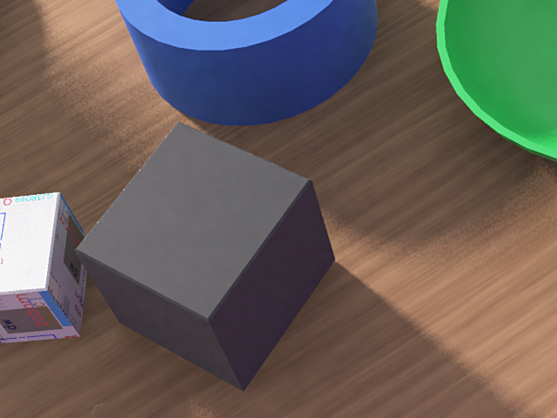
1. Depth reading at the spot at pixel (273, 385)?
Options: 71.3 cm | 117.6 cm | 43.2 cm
43.2 cm
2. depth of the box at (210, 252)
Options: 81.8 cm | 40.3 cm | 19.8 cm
40.3 cm
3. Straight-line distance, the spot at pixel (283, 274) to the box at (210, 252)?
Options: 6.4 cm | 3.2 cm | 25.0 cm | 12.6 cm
3.2 cm
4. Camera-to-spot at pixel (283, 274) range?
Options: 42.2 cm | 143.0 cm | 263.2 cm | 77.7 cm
42.2 cm
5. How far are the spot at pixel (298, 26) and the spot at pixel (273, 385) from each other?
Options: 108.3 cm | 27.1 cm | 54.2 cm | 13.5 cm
13.5 cm
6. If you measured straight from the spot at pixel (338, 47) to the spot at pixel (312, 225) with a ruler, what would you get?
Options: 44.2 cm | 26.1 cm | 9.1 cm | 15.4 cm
9.1 cm
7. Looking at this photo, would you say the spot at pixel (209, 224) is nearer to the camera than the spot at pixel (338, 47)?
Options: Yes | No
Yes
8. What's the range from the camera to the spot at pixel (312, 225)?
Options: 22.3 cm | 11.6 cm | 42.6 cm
42.6 cm
